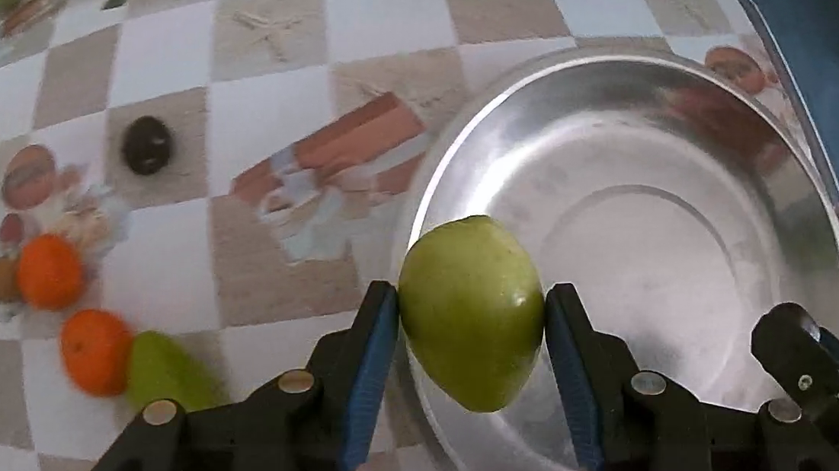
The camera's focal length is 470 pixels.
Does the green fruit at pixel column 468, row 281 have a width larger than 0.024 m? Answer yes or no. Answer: Yes.
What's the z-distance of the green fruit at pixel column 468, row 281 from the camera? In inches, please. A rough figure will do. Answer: Approx. 4 in.
